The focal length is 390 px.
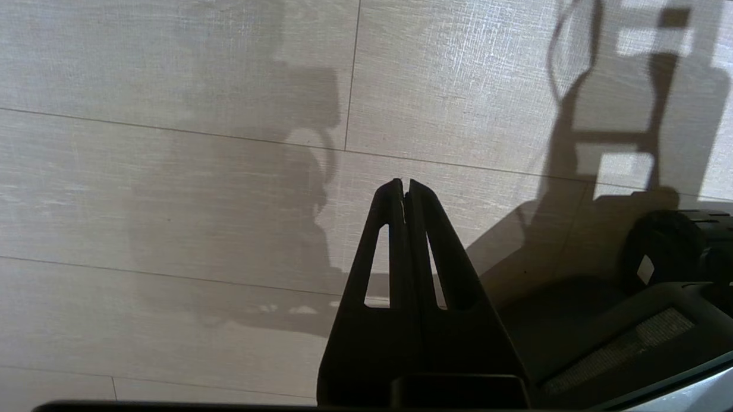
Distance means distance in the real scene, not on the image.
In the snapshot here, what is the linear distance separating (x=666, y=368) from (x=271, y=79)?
1.360ft

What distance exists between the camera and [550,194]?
452 millimetres

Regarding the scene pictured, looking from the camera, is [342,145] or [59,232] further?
[59,232]

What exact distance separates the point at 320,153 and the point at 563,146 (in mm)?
272

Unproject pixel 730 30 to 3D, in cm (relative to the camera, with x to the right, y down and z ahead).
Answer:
(35.6, -17.2, 37.6)

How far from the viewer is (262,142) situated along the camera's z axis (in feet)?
1.432

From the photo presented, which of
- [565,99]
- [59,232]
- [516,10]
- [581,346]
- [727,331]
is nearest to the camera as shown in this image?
[727,331]

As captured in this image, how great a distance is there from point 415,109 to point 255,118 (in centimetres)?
17.4

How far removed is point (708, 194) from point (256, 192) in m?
0.531

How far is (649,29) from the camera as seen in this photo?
14.89 inches

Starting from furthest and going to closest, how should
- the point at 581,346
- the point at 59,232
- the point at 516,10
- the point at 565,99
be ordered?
the point at 59,232
the point at 565,99
the point at 516,10
the point at 581,346

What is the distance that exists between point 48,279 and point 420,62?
561mm

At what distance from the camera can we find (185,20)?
38.9 centimetres

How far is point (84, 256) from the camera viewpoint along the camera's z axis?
1.667ft

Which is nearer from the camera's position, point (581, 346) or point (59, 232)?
point (581, 346)

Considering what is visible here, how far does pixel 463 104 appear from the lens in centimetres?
41.4

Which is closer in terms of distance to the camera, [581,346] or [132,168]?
[581,346]

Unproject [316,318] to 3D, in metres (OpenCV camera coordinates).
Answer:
(-0.069, 0.156, 0.535)

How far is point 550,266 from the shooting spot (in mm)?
490

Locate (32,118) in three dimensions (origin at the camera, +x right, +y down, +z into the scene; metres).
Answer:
(-0.374, -0.098, 0.435)

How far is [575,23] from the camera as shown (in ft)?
1.242

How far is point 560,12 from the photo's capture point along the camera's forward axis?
375 mm

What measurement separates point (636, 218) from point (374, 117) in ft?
1.108
